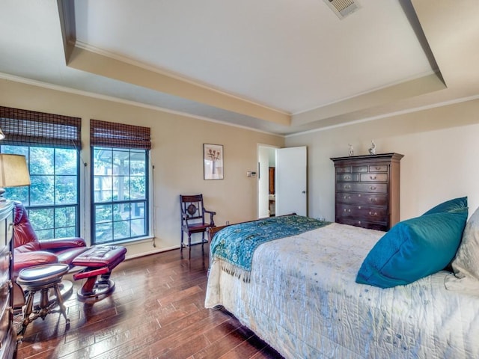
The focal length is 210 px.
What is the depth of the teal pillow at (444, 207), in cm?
154.3
